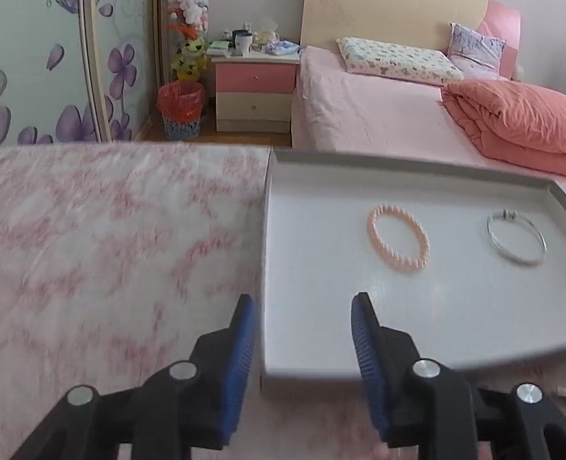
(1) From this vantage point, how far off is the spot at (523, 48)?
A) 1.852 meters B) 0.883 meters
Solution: A
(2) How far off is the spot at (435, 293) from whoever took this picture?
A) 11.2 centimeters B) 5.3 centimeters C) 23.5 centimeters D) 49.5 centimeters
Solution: C
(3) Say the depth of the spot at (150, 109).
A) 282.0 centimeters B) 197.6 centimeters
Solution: B
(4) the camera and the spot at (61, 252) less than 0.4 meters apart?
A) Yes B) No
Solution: A
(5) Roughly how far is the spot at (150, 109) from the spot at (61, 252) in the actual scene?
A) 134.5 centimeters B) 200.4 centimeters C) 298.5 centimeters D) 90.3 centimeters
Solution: B
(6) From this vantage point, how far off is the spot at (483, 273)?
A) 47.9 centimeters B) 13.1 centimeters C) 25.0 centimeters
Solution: C
